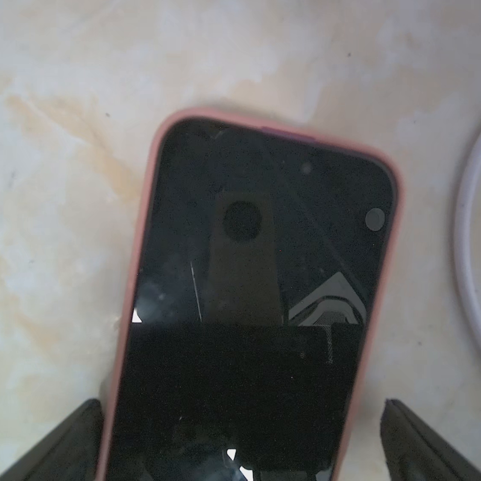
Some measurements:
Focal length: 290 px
**Question:** Is the pink-cased phone on the left or right of the gripper as seen in the photo?
**Answer:** The lateral correction needed for the pink-cased phone is to the right.

**Question:** Forward distance along the tool axis, fingertips to the pink-cased phone (centimeters)?
**Answer:** Ignoring sideways offset, the pink-cased phone is ahead of the fingertips along the tool axis by 2.9 centimeters.

